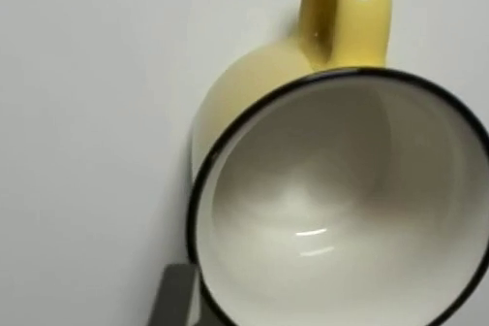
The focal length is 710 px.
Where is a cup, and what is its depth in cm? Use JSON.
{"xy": [349, 198], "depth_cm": 28.9}
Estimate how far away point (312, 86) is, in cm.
19.1
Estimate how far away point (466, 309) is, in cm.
33.2
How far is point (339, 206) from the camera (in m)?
0.290
